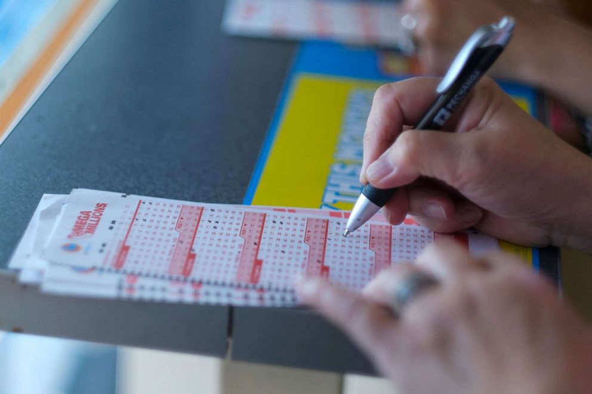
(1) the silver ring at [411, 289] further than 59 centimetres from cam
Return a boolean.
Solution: False
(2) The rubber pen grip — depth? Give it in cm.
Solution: 42.2
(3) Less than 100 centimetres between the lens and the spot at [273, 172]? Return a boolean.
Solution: True
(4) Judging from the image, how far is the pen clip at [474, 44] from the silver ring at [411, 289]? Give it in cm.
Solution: 11.4
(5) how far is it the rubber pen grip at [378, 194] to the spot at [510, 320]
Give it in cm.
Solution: 10.5
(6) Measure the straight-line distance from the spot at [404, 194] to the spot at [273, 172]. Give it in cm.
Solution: 7.3
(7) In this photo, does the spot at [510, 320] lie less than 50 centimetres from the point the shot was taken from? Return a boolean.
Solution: True
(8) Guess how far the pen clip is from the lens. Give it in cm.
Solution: 39.9
